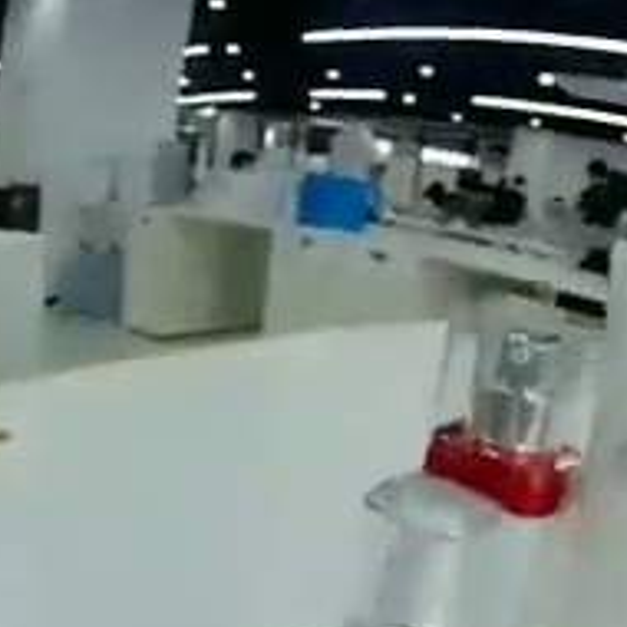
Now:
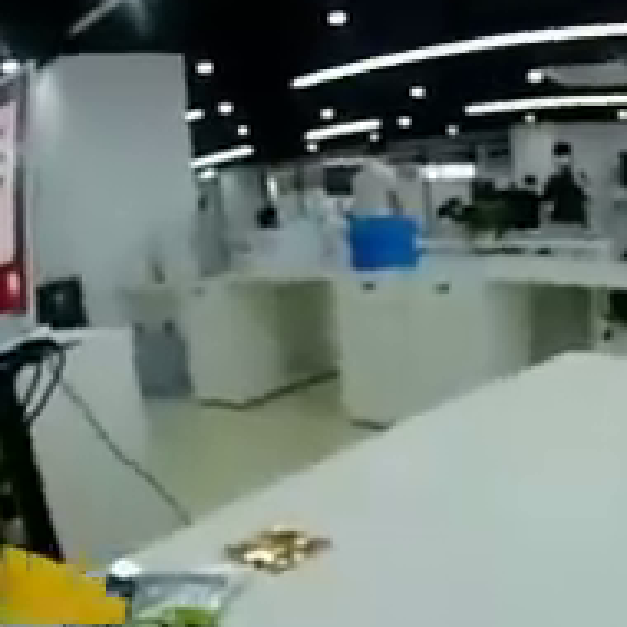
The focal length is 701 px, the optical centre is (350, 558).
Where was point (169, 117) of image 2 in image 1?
[166, 44]
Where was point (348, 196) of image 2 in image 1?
[324, 156]
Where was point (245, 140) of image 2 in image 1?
[249, 85]
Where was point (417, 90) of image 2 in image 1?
[426, 69]
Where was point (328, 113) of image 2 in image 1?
[333, 75]
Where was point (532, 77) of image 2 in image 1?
[543, 80]
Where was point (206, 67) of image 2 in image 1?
[218, 4]
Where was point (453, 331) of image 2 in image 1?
[380, 302]
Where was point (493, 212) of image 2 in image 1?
[476, 204]
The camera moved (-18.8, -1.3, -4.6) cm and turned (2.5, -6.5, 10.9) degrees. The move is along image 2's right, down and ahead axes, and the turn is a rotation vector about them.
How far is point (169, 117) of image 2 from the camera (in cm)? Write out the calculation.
Match in image 1: (166, 44)
Lens distortion: too large to triangulate
Depth by eye ~ 413.1 cm
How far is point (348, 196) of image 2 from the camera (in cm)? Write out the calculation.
Match in image 1: (324, 156)
Lens distortion: too large to triangulate
Depth by eye ~ 497.2 cm
